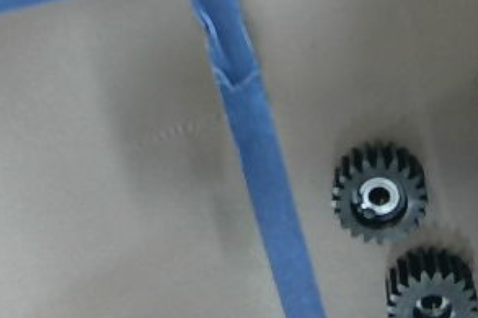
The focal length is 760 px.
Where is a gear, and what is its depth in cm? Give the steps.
Position in the image: (433, 302)
Opposite edges: (386, 299), (476, 292)
Size in pixels = sqrt((476 - 386)**2 + (299 - 292)**2) = 90 px
True size ~ 2.1 cm
Depth = focal length * true size / size in pixels = 760 * 2.1 / 90 = 17.7 cm
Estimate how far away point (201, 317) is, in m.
0.191
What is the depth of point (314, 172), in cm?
17.8
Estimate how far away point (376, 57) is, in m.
0.169
